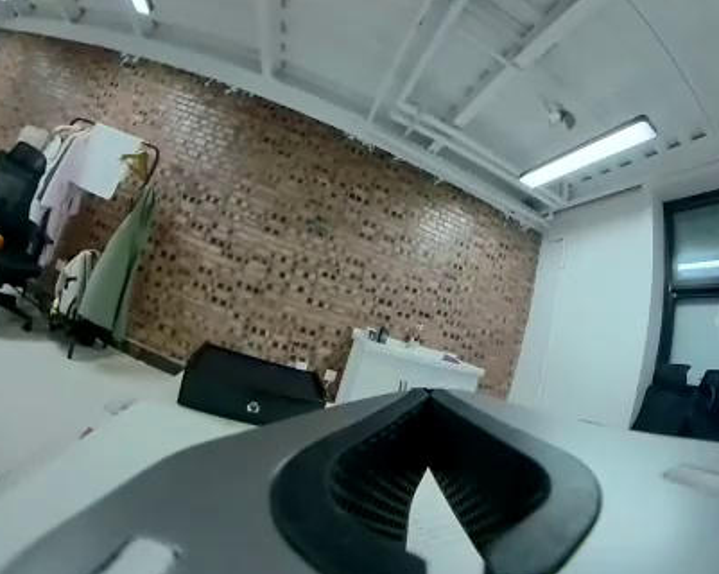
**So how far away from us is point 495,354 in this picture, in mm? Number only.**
2505

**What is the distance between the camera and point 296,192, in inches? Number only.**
86.5

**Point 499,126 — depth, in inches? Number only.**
75.4

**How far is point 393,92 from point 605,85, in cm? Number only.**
172.3

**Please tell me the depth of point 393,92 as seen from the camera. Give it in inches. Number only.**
80.6

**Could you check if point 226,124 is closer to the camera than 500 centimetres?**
yep

